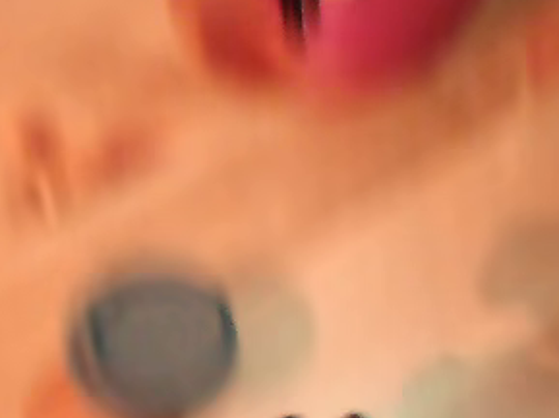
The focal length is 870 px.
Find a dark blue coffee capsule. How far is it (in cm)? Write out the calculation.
Position in the image: (151, 347)
Edges: (69, 343), (235, 358)
Span in the image = sqrt((235 - 69)**2 + (358 - 343)**2) = 167 px
Physical span ~ 4.2 cm
Depth = focal length * physical span / span in the image = 870 * 4.2 / 167 = 21.9 cm
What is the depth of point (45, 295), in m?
0.227
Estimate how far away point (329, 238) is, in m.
0.247
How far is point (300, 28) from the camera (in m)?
0.265
